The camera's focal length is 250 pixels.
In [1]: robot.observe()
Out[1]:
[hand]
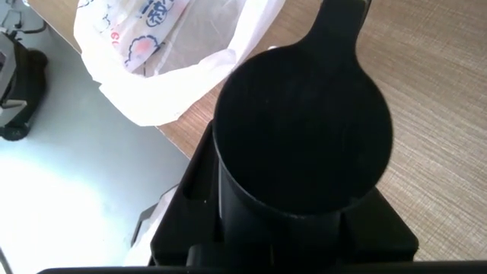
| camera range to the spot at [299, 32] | 28.9 cm |
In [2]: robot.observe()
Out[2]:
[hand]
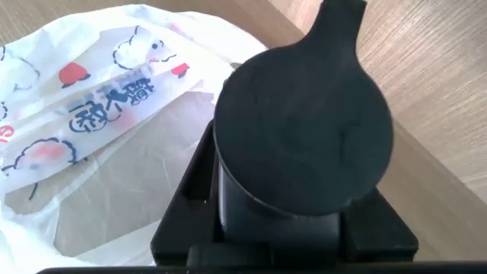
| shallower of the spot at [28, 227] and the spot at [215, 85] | the spot at [28, 227] |
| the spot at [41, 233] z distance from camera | 22.3 cm |
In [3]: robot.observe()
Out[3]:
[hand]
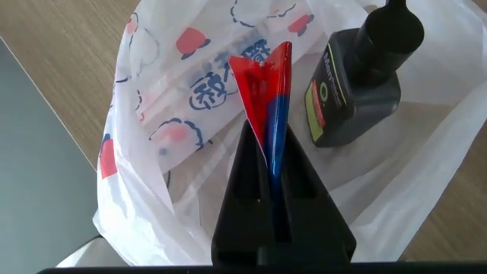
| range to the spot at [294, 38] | 24.1 cm |
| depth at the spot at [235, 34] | 23.7 cm |
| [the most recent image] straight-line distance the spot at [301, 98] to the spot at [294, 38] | 5.9 cm |
